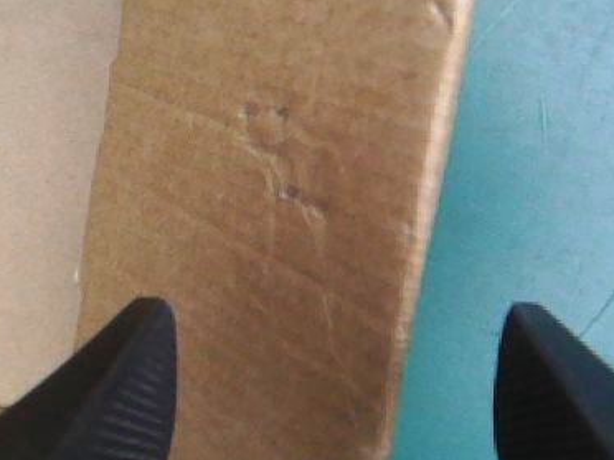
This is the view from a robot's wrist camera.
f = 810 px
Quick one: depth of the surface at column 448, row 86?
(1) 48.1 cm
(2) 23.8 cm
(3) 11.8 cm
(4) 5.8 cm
3
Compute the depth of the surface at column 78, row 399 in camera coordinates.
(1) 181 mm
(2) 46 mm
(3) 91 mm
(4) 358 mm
3
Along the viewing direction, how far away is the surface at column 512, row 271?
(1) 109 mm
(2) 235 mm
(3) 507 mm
2
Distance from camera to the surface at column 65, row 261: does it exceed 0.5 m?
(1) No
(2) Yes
1
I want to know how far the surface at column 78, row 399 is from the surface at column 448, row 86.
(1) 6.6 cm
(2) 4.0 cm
1
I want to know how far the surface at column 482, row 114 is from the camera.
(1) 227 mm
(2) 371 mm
1
